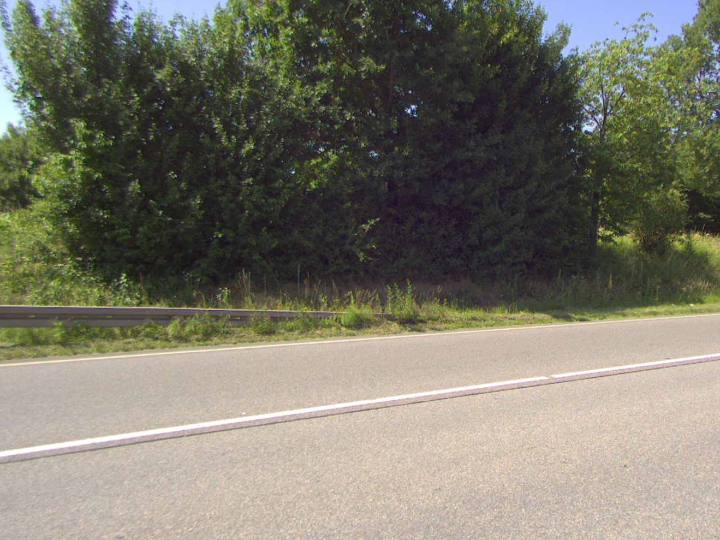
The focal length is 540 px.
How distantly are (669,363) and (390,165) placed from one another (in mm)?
9272

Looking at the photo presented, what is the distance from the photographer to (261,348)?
8.52 m

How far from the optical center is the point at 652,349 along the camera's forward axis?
814 cm

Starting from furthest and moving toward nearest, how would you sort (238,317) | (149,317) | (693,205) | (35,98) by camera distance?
(693,205)
(35,98)
(238,317)
(149,317)

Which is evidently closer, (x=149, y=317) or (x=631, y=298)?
(x=149, y=317)

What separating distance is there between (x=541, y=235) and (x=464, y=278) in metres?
3.03

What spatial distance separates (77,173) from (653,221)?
2141 centimetres

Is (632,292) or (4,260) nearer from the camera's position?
(4,260)

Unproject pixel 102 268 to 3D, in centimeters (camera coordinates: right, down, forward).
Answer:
(-553, -4, 1237)

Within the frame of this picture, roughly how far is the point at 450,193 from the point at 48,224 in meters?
10.1

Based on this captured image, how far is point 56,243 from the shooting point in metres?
12.9

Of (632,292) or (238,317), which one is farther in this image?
(632,292)

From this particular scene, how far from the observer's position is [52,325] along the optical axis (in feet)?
28.2

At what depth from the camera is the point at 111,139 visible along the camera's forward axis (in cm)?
1259

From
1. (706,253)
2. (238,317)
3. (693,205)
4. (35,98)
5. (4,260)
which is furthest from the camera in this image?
(693,205)

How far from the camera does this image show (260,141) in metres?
13.1

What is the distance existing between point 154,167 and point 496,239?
948cm

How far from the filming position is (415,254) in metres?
15.4

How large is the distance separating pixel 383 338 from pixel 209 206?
609 cm

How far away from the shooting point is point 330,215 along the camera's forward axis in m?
14.5

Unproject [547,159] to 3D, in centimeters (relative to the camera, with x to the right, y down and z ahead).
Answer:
(622, -352, 1712)

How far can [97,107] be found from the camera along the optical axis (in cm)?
1247

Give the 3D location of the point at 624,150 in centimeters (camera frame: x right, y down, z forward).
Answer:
(1004, -436, 1933)
